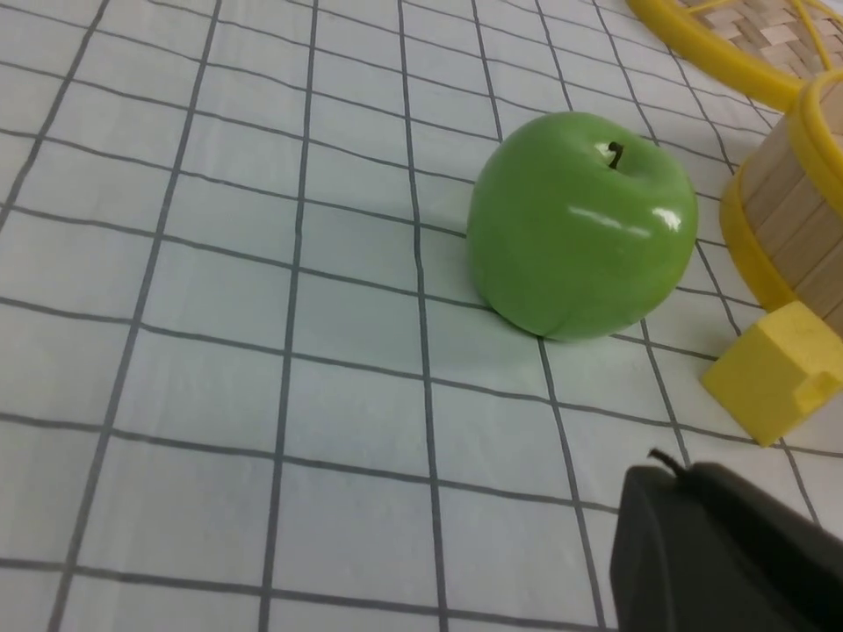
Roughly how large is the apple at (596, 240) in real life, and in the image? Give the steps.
Physical size ≈ 7.7 cm
Endpoints: (476, 180), (678, 281)
Size in the image = √((678 − 476)² + (281 − 180)²) = 226 px
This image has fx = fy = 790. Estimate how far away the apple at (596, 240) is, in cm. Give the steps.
Depth = focal length × physical size ÷ size in the image = 790 × 7.7 ÷ 226 = 26.9 cm
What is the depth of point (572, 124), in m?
0.270
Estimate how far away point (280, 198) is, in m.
0.307
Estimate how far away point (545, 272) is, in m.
0.264
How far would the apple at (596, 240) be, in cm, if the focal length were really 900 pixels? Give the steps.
Depth = focal length × physical size ÷ size in the image = 900 × 7.7 ÷ 226 = 30.7 cm
